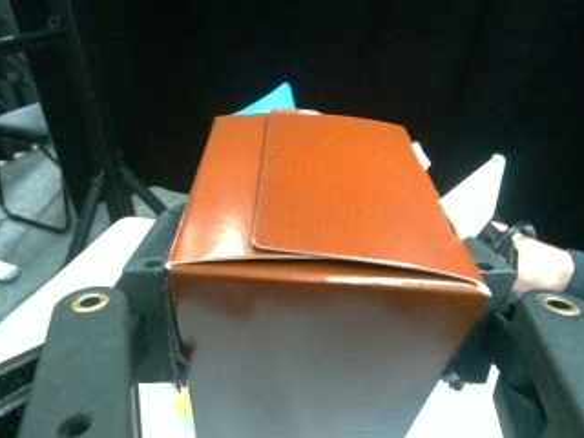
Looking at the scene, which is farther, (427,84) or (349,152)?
(427,84)

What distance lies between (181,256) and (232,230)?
11 mm

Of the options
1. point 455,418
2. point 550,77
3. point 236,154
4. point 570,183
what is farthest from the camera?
point 570,183

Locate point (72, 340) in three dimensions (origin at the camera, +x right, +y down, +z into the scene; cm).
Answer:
(-3.4, 1.9, 5.9)

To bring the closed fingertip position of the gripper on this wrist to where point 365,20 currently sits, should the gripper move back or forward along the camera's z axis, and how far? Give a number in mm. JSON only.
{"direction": "forward", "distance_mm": 941}

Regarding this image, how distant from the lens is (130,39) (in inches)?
50.38

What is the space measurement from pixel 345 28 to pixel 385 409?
1.141 meters

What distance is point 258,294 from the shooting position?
0.221 ft

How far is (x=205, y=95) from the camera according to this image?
130.6cm

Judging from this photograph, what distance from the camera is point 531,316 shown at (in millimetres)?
71

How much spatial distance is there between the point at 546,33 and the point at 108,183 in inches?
55.49

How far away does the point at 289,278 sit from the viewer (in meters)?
0.066

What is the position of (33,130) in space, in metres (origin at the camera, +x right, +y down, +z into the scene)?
(-0.942, -0.323, 1.372)

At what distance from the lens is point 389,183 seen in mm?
91

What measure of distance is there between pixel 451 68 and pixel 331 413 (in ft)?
3.711

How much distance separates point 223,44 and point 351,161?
124.0 cm

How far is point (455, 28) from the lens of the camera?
1006mm

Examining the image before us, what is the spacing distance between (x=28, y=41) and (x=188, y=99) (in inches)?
19.22

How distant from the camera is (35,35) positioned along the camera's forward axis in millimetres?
1100

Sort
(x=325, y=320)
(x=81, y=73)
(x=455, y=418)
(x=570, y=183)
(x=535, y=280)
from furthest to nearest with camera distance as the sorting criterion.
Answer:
(x=81, y=73)
(x=570, y=183)
(x=535, y=280)
(x=455, y=418)
(x=325, y=320)

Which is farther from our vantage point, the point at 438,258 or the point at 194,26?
the point at 194,26

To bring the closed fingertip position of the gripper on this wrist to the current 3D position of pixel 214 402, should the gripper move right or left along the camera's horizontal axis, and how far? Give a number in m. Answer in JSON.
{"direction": "left", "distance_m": 0.018}

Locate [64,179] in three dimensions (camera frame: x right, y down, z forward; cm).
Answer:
(-82.6, -14.3, 137.8)

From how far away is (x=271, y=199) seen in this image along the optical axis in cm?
8.0

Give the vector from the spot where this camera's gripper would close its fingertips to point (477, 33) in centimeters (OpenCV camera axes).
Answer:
(44.9, -46.1, 88.6)

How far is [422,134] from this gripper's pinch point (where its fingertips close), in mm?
1137
